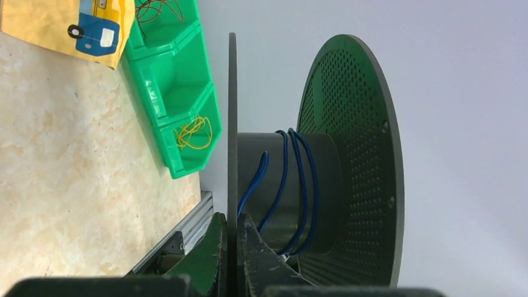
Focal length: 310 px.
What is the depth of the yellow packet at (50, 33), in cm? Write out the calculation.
Actual size ≈ 14.2 cm
Edges: (6, 33), (128, 33)
Apparent size = 128 - 6 = 122 px
Depth = focal length * actual size / apparent size = 310 * 14.2 / 122 = 36.1 cm
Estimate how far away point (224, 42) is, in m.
0.769
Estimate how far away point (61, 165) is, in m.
0.395
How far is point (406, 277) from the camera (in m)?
0.806
